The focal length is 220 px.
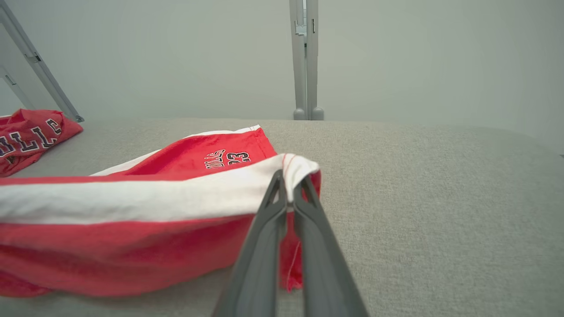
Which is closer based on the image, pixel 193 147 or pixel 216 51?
pixel 193 147

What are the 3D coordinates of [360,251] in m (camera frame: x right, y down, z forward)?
(0.071, 0.085, 0.193)

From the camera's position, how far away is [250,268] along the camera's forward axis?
0.059m

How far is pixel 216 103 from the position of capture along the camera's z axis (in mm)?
713

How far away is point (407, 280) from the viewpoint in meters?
0.173

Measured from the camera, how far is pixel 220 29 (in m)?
0.585

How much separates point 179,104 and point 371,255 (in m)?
0.744

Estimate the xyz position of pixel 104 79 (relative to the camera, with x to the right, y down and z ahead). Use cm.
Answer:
(-60.8, -26.6, 72.7)

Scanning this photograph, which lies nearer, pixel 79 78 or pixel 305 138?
pixel 305 138

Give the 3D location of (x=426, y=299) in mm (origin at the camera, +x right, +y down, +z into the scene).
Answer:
(111, 109, 162)

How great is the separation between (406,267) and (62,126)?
24.04 inches

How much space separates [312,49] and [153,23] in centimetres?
45.6

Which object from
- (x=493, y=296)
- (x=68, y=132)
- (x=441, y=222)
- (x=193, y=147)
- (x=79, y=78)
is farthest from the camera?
(x=79, y=78)

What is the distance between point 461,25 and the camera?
1.595 ft

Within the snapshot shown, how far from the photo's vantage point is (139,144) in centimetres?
37.1

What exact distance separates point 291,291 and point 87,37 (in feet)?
3.008

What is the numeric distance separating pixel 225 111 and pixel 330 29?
396mm

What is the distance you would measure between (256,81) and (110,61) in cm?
48.9

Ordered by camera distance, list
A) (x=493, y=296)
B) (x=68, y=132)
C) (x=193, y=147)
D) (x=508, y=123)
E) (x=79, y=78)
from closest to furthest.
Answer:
(x=493, y=296), (x=193, y=147), (x=68, y=132), (x=508, y=123), (x=79, y=78)

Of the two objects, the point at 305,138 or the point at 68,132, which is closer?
the point at 305,138

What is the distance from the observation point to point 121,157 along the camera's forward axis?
34.3 cm

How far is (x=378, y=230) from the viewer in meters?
0.208

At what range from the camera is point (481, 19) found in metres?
0.472
